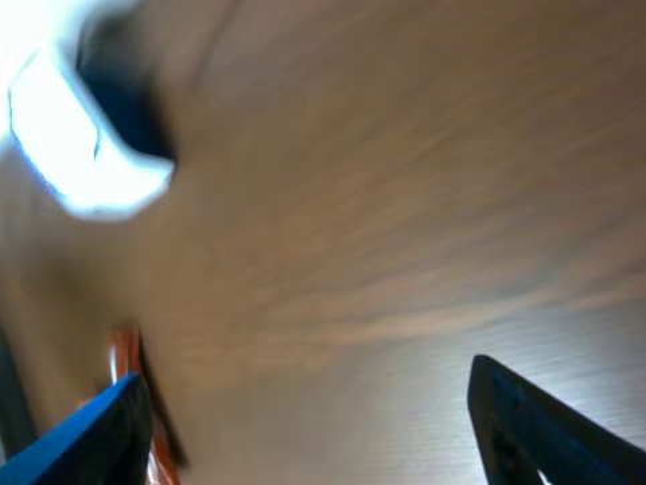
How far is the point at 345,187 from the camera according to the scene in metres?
0.30

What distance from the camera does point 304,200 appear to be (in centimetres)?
31.6

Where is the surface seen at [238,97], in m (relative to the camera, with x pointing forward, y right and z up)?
(0.331, -0.065, 0.111)

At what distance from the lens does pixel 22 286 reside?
54.6 centimetres

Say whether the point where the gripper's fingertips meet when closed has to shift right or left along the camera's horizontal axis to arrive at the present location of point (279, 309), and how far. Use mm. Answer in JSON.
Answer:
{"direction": "left", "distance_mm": 29}

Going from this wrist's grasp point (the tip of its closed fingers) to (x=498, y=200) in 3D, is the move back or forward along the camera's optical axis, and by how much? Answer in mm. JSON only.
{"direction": "forward", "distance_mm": 158}

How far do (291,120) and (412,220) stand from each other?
112 millimetres

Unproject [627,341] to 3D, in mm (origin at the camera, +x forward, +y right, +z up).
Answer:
(234, 158, -51)

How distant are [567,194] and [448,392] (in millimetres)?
140

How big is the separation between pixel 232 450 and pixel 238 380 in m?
0.07

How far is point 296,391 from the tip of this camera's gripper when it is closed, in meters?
0.27

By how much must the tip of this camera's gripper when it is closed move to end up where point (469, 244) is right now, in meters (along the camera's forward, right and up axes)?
(0.170, 0.093, 0.033)

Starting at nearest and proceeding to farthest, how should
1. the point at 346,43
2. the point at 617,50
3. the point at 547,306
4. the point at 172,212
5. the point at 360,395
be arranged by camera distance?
the point at 617,50 → the point at 547,306 → the point at 346,43 → the point at 360,395 → the point at 172,212

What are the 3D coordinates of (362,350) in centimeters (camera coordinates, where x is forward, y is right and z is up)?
(31.3, 2.8, -7.7)

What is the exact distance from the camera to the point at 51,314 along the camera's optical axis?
520 millimetres

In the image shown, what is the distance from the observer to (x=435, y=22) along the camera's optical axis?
10.02 inches

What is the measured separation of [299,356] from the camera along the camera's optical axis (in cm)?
34.1

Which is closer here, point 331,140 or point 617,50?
point 617,50

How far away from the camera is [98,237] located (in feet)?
1.47

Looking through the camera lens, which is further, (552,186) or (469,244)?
(469,244)

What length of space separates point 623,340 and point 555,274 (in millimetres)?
46

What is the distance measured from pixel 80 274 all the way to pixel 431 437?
400mm

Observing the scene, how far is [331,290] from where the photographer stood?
0.32 metres

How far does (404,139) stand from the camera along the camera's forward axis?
27.4cm

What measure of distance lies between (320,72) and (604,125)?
168 millimetres

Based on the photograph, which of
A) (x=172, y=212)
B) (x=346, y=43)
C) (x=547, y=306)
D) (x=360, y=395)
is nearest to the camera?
(x=547, y=306)

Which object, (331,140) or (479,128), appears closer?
(479,128)
